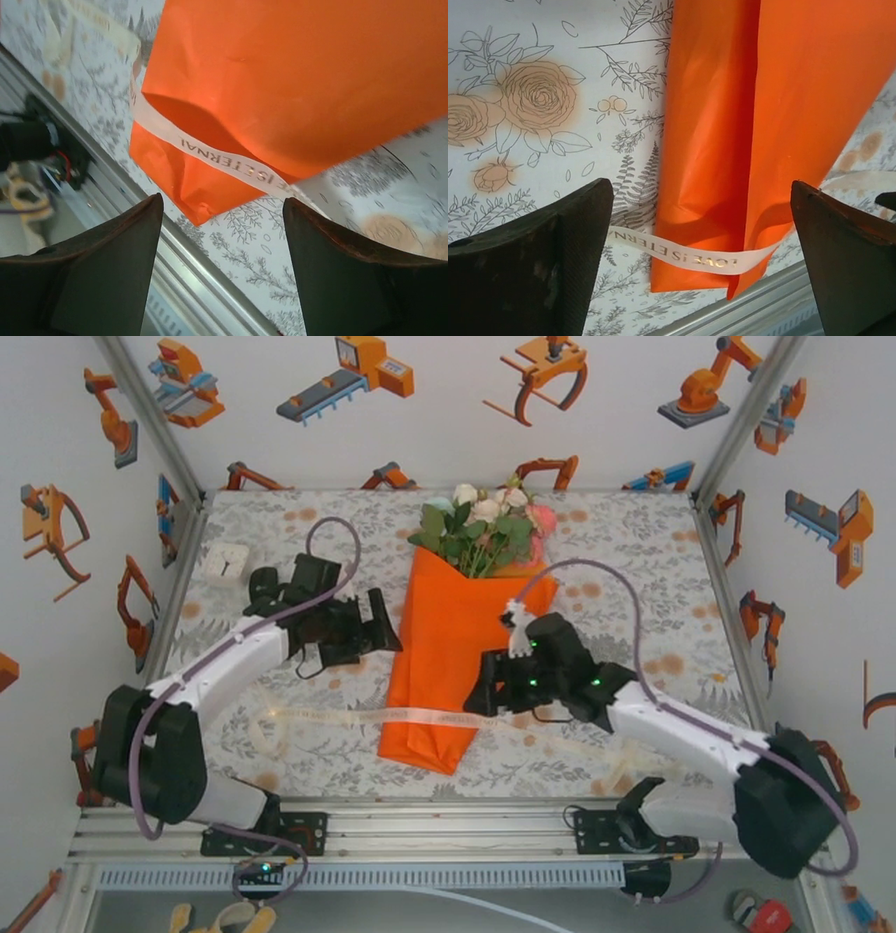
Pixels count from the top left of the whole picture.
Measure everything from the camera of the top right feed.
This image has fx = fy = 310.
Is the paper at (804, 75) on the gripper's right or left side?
My answer: right.
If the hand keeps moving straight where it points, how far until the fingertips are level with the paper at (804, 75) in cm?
About 9.6 cm along the axis.
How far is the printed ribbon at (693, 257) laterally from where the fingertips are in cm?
About 0.5 cm left, I think.
